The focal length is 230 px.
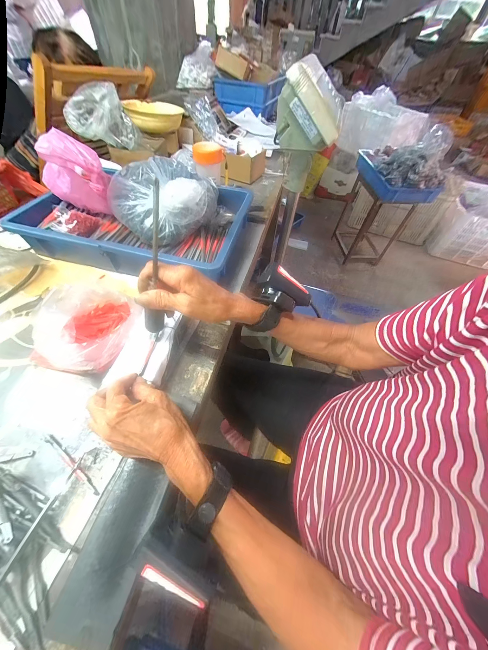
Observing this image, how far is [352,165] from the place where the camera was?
76.35 inches

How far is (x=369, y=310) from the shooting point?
113.5 cm

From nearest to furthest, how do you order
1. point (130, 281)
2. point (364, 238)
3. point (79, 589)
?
1. point (79, 589)
2. point (130, 281)
3. point (364, 238)

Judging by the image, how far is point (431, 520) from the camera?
0.167 m

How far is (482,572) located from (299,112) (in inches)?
26.87

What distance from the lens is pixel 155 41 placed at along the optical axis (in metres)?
0.969

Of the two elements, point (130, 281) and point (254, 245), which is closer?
point (130, 281)

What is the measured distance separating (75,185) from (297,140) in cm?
47.3

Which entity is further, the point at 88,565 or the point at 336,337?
the point at 336,337

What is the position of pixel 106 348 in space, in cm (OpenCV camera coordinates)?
(-18.6, 3.2, 30.8)

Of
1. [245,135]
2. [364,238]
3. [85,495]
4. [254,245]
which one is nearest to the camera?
[85,495]

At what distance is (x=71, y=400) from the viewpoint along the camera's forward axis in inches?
12.41

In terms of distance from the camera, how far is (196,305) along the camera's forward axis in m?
0.248

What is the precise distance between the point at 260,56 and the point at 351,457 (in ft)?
7.373

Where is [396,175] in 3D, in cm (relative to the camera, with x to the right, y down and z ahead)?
(68.1, -67.0, 101.7)

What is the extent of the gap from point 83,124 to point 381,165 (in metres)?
1.219

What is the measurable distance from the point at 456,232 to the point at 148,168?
1.811 metres

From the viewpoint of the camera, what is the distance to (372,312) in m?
1.122

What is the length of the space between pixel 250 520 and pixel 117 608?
0.135 meters

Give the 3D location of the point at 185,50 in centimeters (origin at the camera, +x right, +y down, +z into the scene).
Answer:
(-25.7, -121.4, 100.3)

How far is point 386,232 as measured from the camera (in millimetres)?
1710

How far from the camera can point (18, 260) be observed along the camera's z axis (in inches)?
16.77

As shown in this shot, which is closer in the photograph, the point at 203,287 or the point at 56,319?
the point at 203,287
